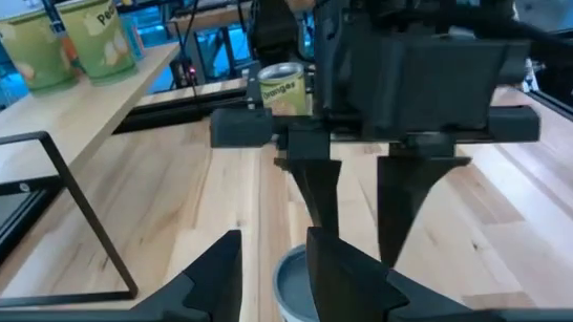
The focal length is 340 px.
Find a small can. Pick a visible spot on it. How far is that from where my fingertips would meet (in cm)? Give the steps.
Where the fingertips would meet: pixel (273, 243), depth: about 11.0 cm
Small can: pixel (281, 76), depth: about 47.9 cm
Ahead = object depth - fingertip depth = 47.9 - 11.0 = 36.9 cm
Right of the fingertips: about 4.6 cm
Down from the fingertips: about -17.1 cm
Straight-line distance = sqrt(ahead^2 + right^2 + down^2) = sqrt(36.9^2 + 4.6^2 + (-17.1)^2) = 40.9 cm
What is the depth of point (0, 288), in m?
0.382
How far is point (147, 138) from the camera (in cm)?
63.3
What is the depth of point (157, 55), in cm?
51.4
